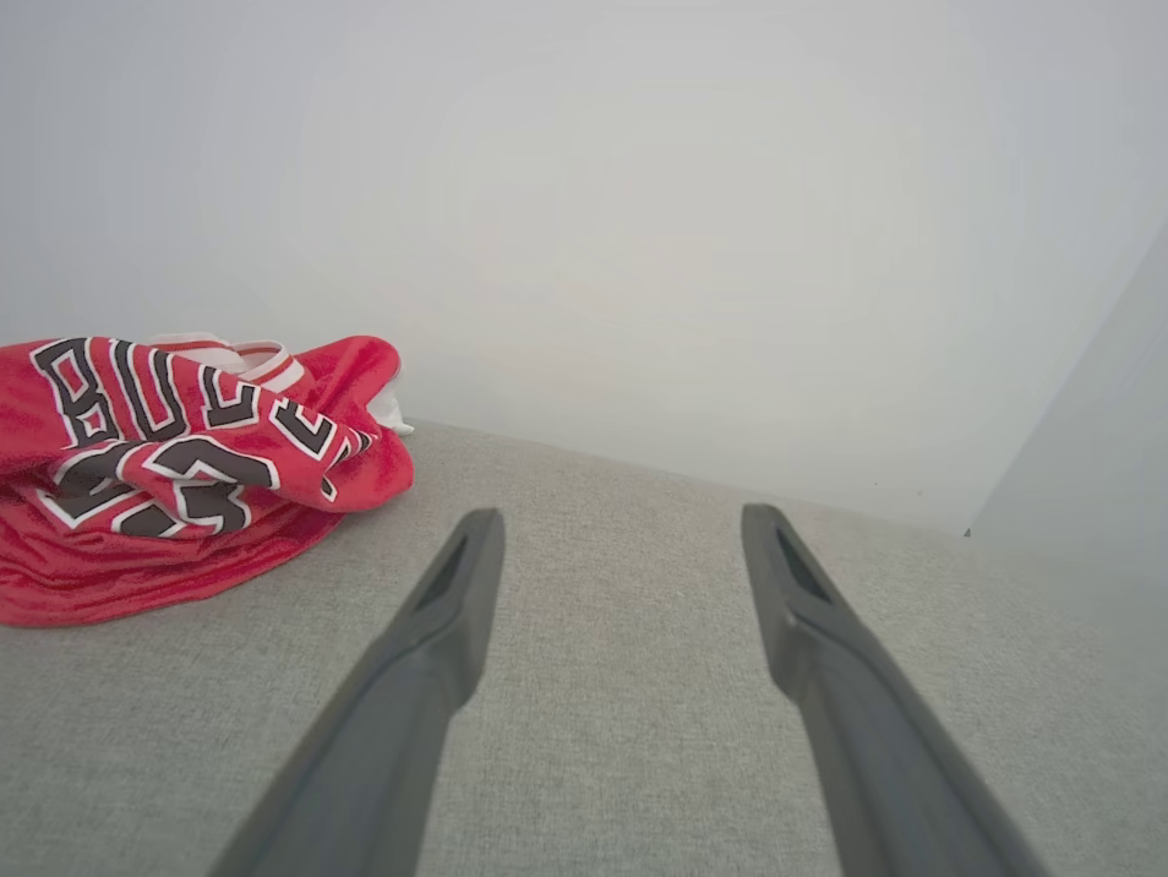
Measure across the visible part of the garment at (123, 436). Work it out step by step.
Actual size ≈ 11.5 cm
Opposite edges: (112, 339), (145, 609)
Size in the image = √((145 - 112)² + (609 - 339)²) = 272 px
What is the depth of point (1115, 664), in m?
0.367
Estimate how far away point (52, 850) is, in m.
0.166
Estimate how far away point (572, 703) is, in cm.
25.0
